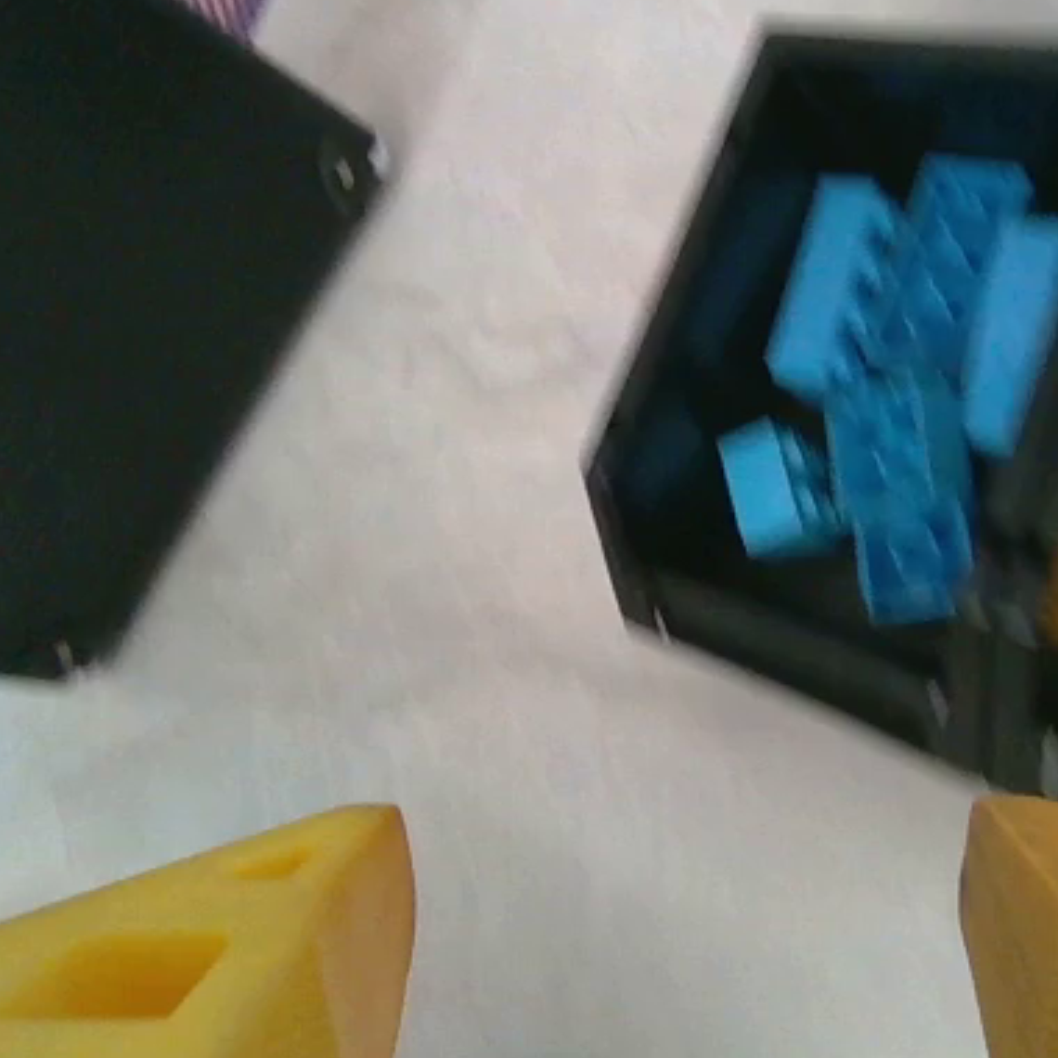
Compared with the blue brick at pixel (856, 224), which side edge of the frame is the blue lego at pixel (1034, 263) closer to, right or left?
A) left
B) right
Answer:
B) right
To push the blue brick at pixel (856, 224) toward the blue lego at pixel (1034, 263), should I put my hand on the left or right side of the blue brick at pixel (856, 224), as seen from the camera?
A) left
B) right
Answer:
A) left
